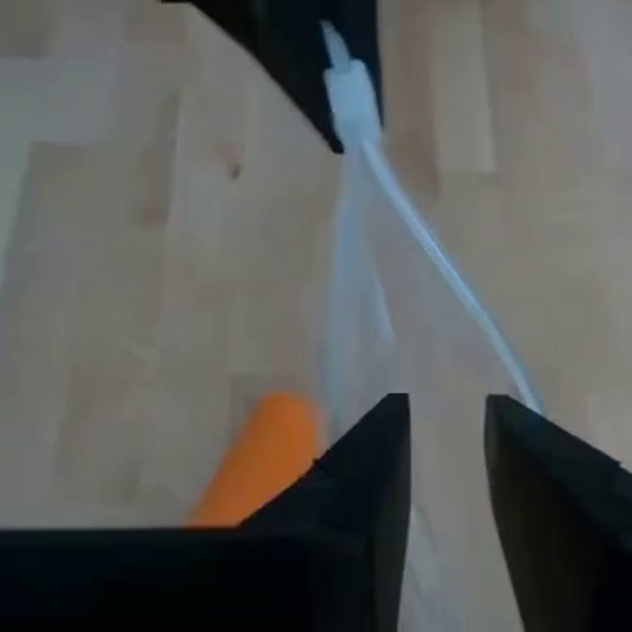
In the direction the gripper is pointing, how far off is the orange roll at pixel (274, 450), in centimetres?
16.6 centimetres
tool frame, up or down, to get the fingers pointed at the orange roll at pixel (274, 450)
Down
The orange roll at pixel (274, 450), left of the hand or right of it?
Left
